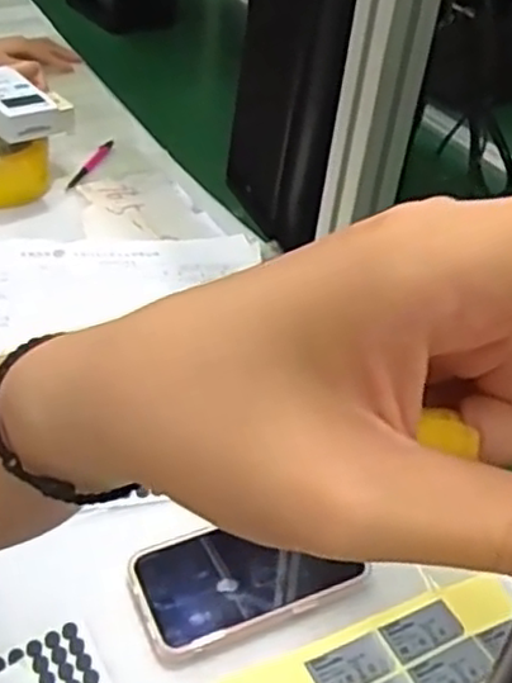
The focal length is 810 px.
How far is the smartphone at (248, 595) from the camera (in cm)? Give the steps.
Edges: (151, 643), (365, 564)
Real size parallel to the image plane: about 14.8 cm
Size in pixels = sqrt((365 - 151)^2 + (643 - 564)^2) = 228 px
Depth = focal length * real size / size in pixels = 810 * 14.8 / 228 = 52.6 cm
